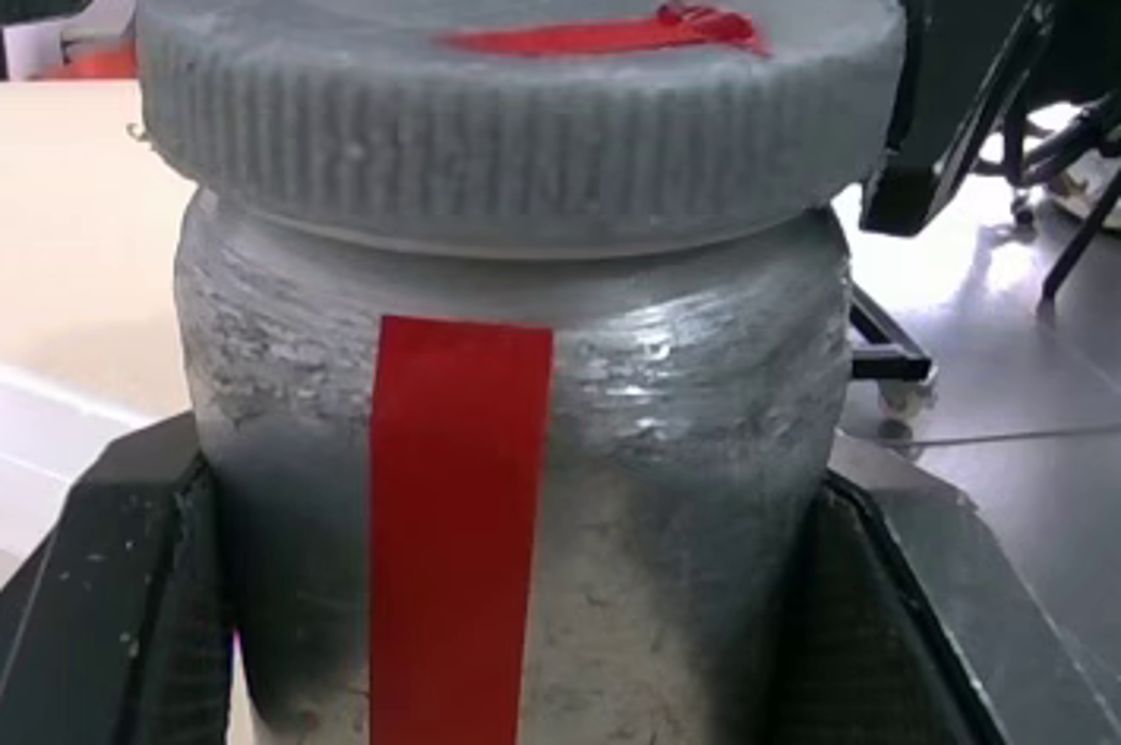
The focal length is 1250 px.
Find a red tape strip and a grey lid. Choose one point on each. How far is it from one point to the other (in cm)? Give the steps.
Red tape strip: at (465, 389), depth ≈ 6.8 cm
Grey lid: at (311, 96), depth ≈ 6.2 cm
Difference in the image plane ≈ 1.7 cm
Depth difference = 6.8 - 6.2 = 0.6 cm
Distance = √(difference in the image plane² + depth difference²) = √(1.7² + 0.6²) = 1.8 cm
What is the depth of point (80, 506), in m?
0.08
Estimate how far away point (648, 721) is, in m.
0.08
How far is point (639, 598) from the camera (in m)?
0.07
